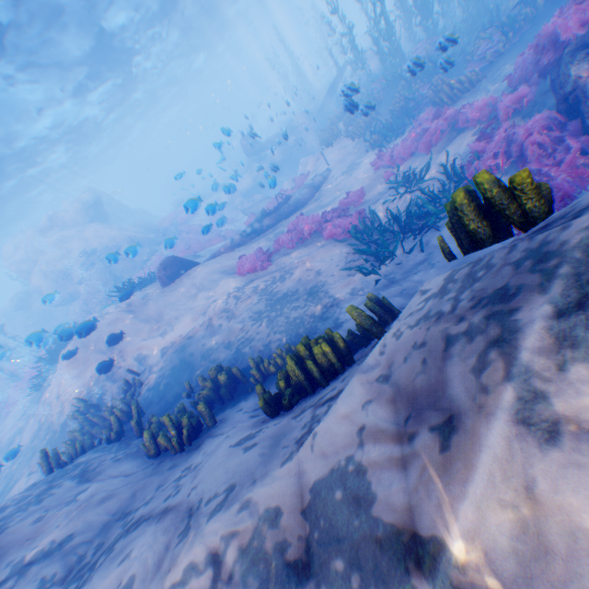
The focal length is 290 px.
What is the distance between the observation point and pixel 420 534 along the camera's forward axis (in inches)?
55.8

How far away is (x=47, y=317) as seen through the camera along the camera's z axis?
27.8 meters

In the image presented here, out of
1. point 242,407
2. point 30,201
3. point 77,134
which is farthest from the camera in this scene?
point 30,201

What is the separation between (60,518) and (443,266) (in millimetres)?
8230

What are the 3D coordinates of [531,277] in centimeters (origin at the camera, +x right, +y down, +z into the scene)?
(128, -9, 159)

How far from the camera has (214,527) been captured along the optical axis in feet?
7.02

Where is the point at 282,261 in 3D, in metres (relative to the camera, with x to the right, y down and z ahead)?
(-0.45, -1.19, 10.76)

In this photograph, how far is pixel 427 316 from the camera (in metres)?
2.31

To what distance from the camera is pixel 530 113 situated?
745 cm

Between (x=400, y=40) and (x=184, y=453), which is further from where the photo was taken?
(x=400, y=40)

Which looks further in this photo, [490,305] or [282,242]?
[282,242]

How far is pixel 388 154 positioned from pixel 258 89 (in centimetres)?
6389

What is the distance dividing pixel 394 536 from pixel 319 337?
3.27 m

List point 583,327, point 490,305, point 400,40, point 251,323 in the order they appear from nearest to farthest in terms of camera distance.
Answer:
point 583,327, point 490,305, point 251,323, point 400,40

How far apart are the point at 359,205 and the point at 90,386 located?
11.7 m

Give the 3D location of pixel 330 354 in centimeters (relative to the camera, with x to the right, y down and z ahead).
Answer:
(49, 81, 398)

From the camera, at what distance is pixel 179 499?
3.03 m

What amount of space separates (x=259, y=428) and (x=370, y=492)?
7.67 feet

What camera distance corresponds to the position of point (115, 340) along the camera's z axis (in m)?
10.2

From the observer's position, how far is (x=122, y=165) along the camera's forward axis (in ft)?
200

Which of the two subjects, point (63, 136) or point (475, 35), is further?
point (63, 136)

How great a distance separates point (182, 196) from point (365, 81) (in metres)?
28.3

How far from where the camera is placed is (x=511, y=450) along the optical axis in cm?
125
